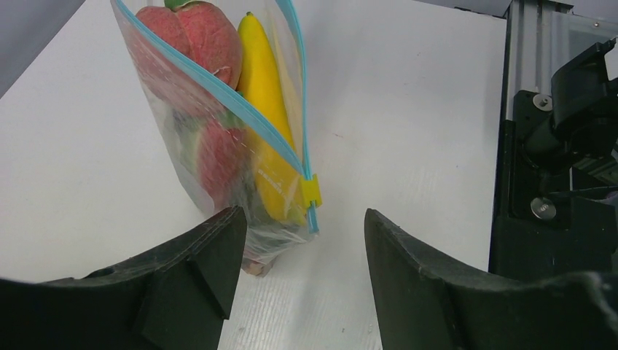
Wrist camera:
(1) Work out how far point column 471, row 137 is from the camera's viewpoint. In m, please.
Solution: roughly 0.428m
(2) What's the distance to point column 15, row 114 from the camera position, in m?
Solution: roughly 0.440m
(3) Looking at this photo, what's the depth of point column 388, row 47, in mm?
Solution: roughly 491mm
